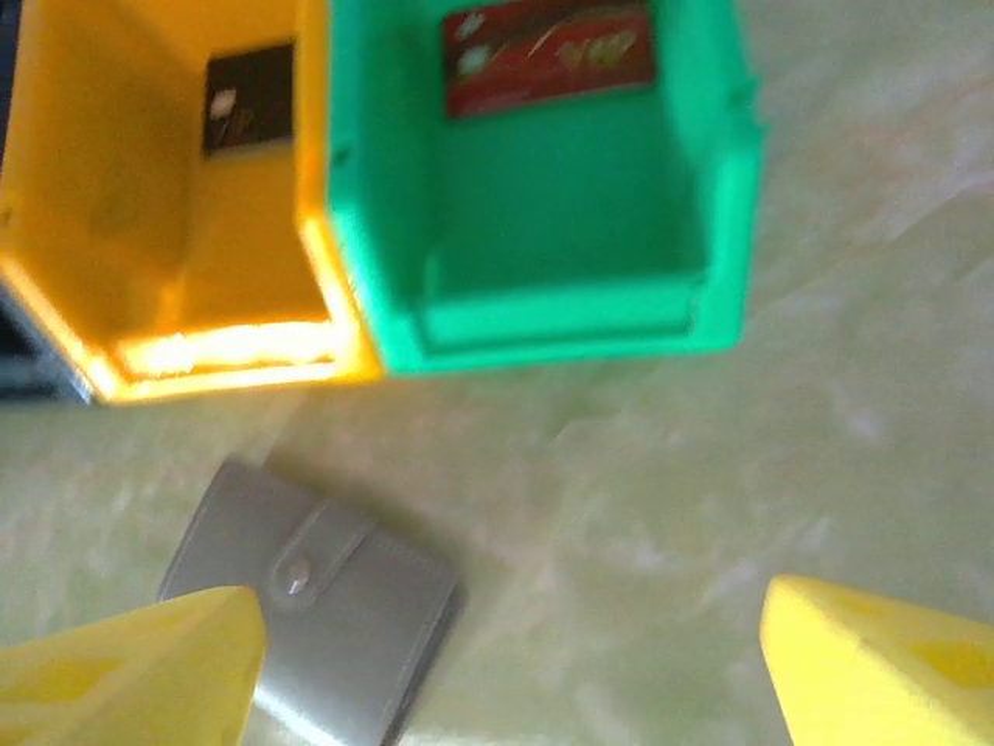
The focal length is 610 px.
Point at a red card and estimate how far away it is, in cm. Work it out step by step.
Location: (547, 50)
Edges: (442, 68), (649, 31)
Size in pixels = sqrt((649 - 442)**2 + (68 - 31)**2) = 210 px
Real size ~ 8.8 cm
Depth = focal length * real size / size in pixels = 610 * 8.8 / 210 = 25.6 cm
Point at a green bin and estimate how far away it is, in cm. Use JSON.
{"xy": [544, 311], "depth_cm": 19.9}
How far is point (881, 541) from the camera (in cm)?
20.3
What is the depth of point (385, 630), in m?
0.218
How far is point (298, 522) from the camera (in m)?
0.225
